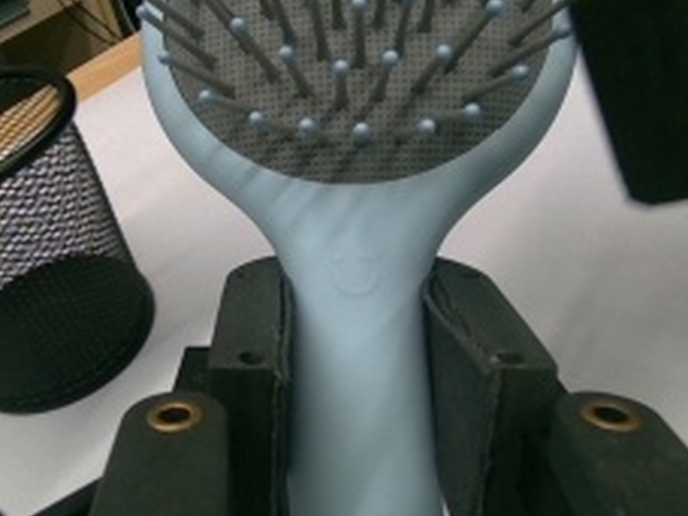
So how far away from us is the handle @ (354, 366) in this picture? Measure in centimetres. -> 8.7 cm
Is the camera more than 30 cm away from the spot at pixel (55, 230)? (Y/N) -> N
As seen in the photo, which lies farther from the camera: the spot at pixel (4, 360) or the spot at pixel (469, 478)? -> the spot at pixel (4, 360)
